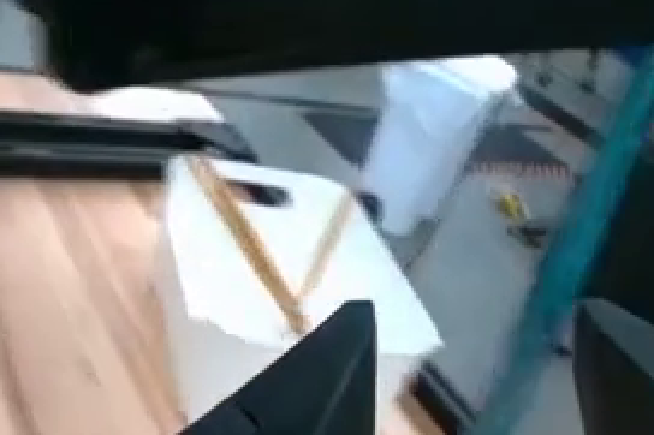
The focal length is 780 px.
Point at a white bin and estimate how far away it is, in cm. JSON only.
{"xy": [443, 92], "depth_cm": 228.0}
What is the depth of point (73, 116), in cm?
66.0
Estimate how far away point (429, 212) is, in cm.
263.3
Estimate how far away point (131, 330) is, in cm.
49.0
